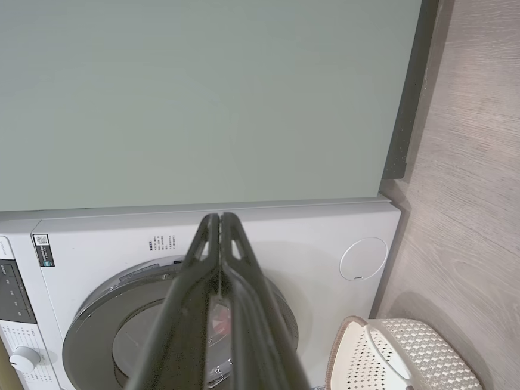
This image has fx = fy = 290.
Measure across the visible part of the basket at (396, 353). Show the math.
Actual size ≈ 24.4 cm
Edge pixels: (331, 353), (456, 353)
Size in the image = 456 - 331 = 125 px
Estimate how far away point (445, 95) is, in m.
0.53
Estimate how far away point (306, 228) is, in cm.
58.5
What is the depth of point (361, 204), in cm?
61.4
